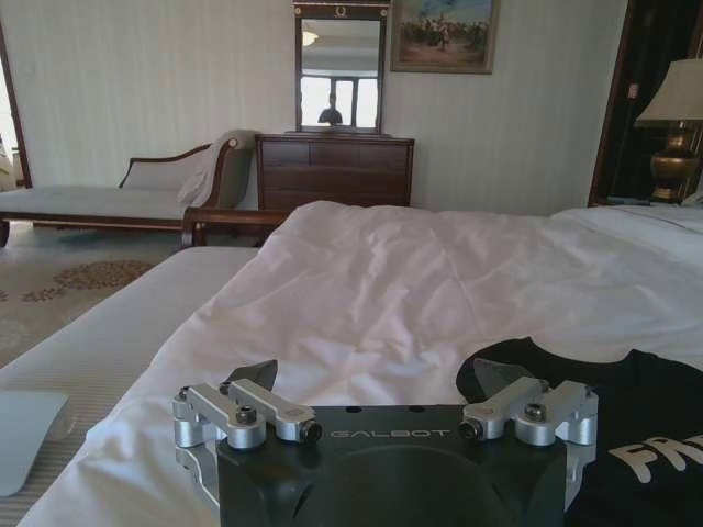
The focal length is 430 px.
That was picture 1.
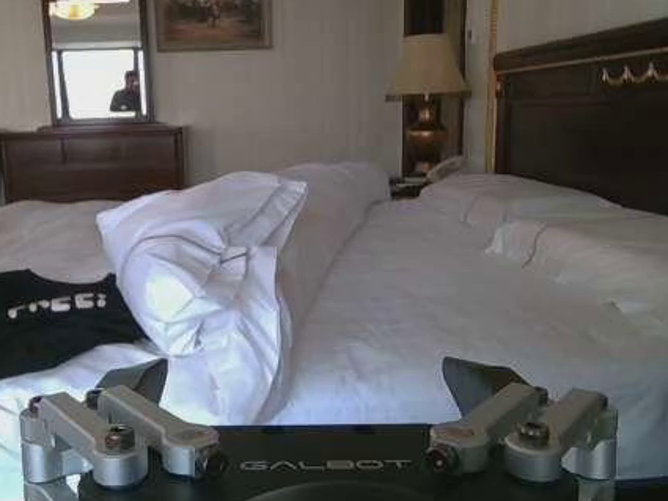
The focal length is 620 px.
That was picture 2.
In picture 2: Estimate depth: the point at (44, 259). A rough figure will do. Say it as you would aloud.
One hundred forty-nine centimetres.
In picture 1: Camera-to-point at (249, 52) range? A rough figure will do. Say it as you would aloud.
Three hundred thirty-five centimetres.
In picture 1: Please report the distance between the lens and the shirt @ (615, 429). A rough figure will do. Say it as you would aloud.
Forty-seven centimetres.
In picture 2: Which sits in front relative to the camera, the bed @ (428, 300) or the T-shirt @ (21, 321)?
The T-shirt.
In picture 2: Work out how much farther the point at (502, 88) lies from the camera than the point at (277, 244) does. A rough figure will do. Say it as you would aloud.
One hundred fifty-seven centimetres.
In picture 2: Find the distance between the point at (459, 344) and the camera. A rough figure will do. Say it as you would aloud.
One hundred seven centimetres.
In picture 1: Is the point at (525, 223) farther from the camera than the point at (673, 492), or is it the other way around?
The point at (525, 223).
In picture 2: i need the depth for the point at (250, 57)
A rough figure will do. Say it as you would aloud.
Four hundred nineteen centimetres.
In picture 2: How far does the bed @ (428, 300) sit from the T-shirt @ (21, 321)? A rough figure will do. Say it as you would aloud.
Seventy-eight centimetres.
